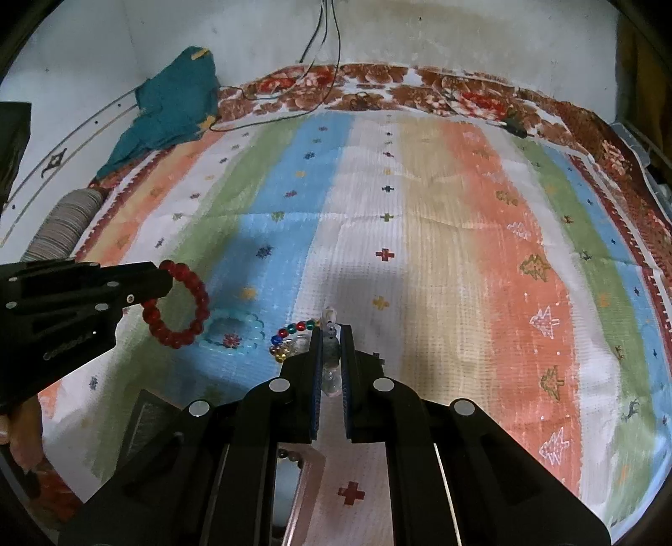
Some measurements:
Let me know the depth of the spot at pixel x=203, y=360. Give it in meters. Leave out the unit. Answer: 0.223
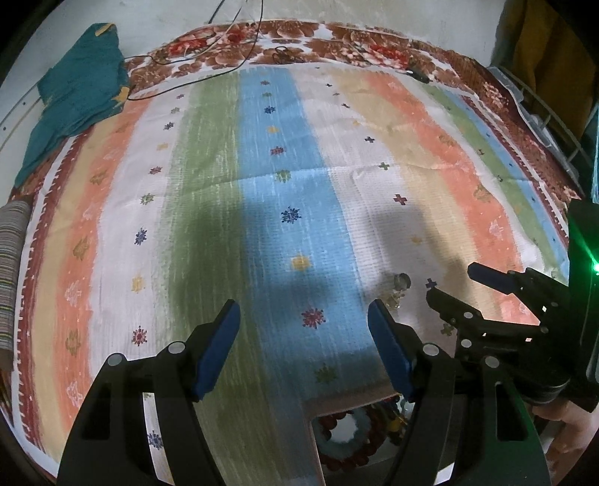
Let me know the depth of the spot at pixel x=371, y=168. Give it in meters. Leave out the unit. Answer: 0.298
